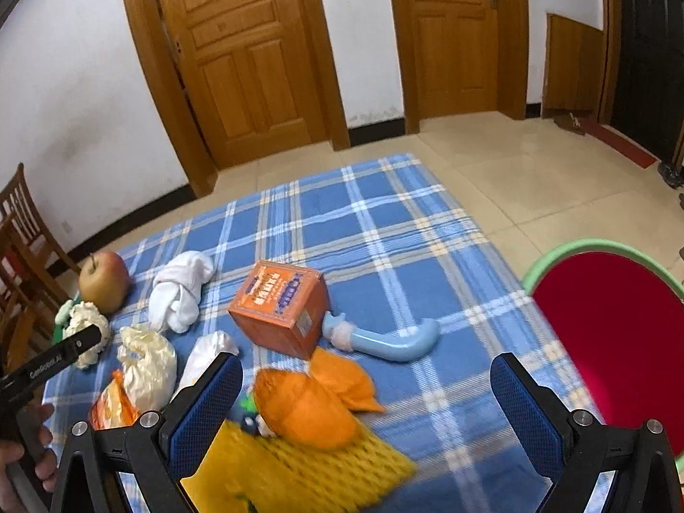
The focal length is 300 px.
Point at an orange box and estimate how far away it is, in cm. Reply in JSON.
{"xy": [281, 304], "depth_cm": 16.6}
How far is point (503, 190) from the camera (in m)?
1.21
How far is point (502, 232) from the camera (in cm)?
103.0
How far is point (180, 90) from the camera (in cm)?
122.8
